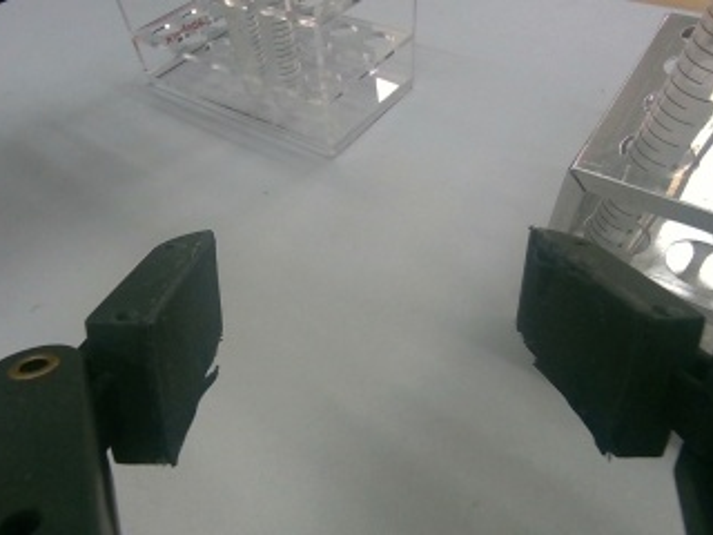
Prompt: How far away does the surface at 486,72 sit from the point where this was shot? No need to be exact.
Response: 30 centimeters.

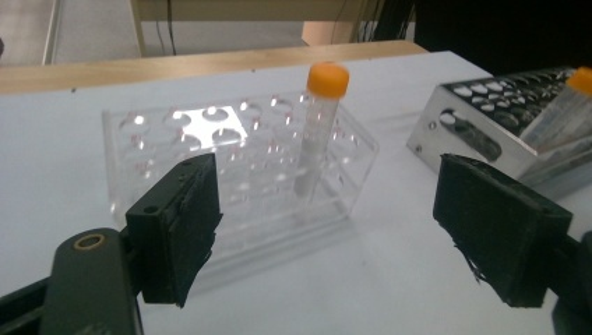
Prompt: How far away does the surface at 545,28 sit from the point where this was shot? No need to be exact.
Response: 91 centimeters.

